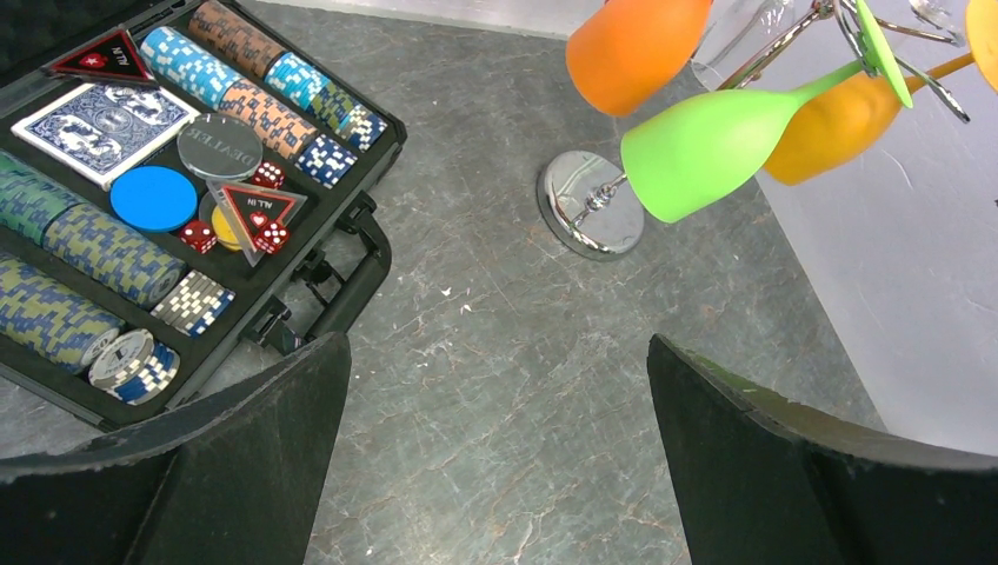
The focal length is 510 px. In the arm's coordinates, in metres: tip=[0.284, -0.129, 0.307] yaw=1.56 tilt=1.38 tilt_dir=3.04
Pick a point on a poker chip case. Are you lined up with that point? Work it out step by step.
Poker chip case: at (46, 26)
Where the gripper would land, going straight down: (340, 472)
Error right in the picture ≈ -0.252 m
Error up in the picture ≈ 0.274 m
Picture right, in the arm's axes = (cos(yaw), sin(yaw)) = (cos(1.56), sin(1.56)) = (0.011, 1.000)
Picture up, in the arm's axes = (-sin(yaw), cos(yaw)) = (-1.000, 0.011)
Move = error right × picture right + error up × picture up = -0.252 × (0.011, 1.000) + 0.274 × (-1.000, 0.011) = (-0.277, -0.249) m
New position = tip + move = (0.284, -0.129) + (-0.277, -0.249) = (0.007, -0.378) m
Length of the move = √((-0.277)² + (-0.249)²) = 0.372 m
Lined up (within 0.02 m)? 0.372 ≥ 0.02, so no
